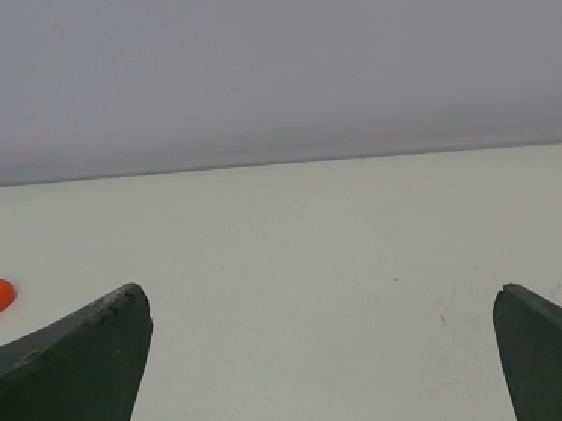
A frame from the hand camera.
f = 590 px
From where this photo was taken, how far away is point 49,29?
0.798 meters
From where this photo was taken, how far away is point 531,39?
0.652 meters
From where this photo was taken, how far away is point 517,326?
0.129 meters
